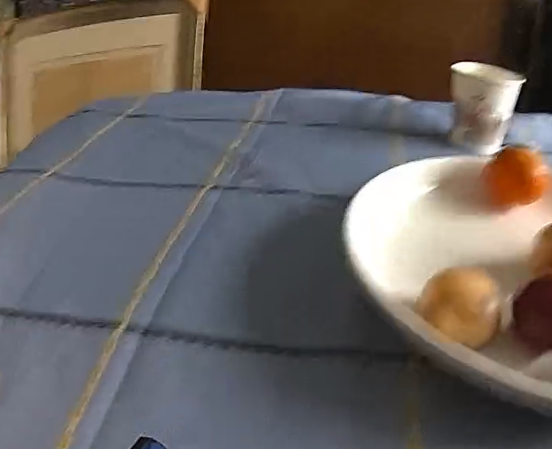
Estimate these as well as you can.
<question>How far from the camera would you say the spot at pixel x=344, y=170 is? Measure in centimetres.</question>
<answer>Around 43 centimetres.</answer>
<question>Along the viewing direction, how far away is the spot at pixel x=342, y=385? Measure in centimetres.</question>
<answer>Around 22 centimetres.</answer>
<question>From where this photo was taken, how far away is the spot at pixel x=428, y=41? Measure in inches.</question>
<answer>The spot at pixel x=428, y=41 sits about 47 inches away.</answer>
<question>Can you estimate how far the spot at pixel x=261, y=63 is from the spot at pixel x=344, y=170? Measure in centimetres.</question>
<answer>Just about 95 centimetres.</answer>
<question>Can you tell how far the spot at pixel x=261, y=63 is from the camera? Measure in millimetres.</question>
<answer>About 1284 millimetres from the camera.</answer>
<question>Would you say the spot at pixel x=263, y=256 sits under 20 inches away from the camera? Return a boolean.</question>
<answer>true</answer>
